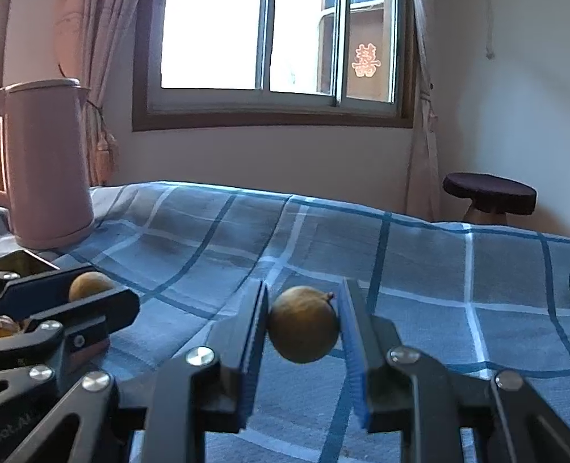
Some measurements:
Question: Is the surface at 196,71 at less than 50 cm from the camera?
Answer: No

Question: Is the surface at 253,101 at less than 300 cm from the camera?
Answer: Yes

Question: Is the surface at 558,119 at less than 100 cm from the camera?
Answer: No

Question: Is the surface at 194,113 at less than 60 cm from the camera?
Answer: No

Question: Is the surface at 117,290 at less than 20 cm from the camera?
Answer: Yes

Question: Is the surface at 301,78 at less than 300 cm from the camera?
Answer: Yes

